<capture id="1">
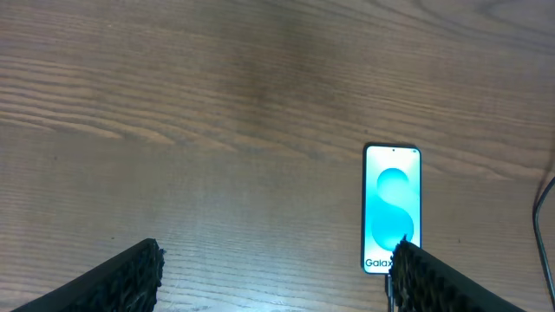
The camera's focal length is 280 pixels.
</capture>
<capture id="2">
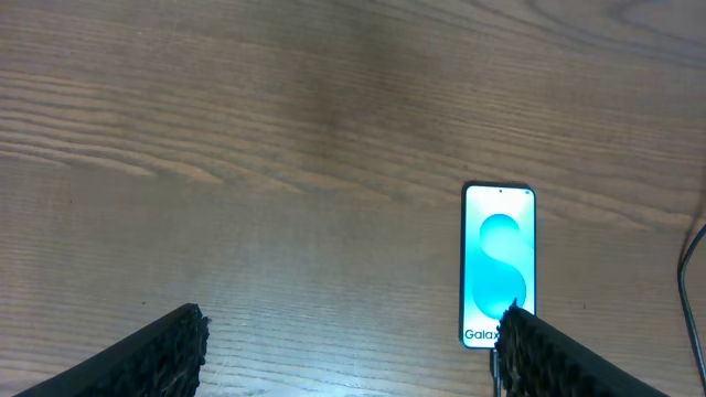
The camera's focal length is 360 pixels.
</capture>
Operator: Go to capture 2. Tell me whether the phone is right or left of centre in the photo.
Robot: right
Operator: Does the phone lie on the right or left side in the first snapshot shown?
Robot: right
